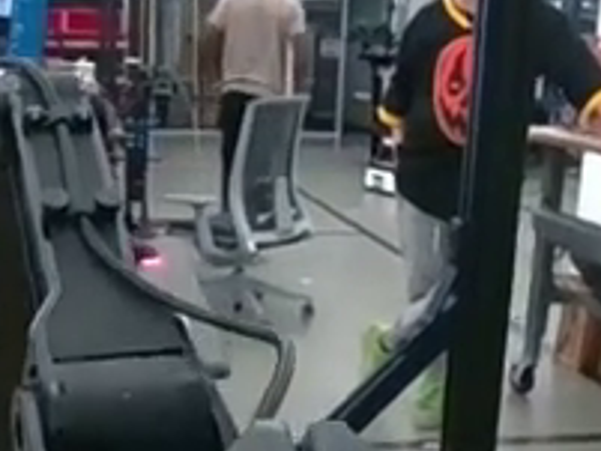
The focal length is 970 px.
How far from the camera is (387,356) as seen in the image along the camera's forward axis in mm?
767

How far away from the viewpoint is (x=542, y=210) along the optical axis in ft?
12.06

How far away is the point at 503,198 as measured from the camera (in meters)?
0.74

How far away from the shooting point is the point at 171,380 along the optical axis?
0.37 m

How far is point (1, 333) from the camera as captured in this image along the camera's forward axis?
613 millimetres

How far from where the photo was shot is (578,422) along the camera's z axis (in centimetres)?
335.1

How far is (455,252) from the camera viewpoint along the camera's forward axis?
2.488 feet

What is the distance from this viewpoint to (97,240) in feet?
1.39

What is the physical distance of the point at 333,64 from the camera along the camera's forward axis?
5.58 metres
